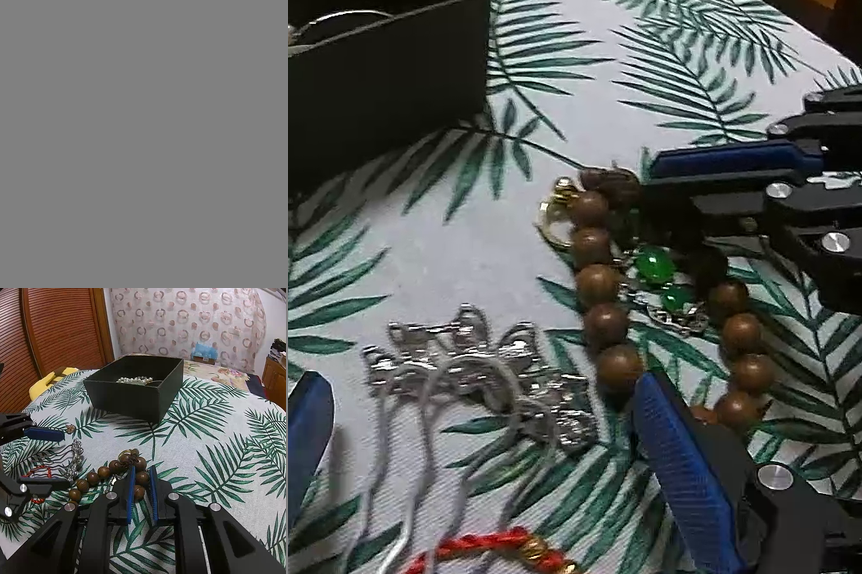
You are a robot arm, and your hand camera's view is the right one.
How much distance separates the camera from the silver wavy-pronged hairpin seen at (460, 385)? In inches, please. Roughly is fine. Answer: 5in
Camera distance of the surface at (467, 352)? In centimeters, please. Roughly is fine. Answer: 13cm
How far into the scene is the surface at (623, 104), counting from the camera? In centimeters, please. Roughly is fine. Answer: 22cm
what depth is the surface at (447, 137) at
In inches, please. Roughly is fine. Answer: 7in
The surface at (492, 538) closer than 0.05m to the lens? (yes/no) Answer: No
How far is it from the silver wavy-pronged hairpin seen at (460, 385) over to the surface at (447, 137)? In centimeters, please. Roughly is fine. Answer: 10cm
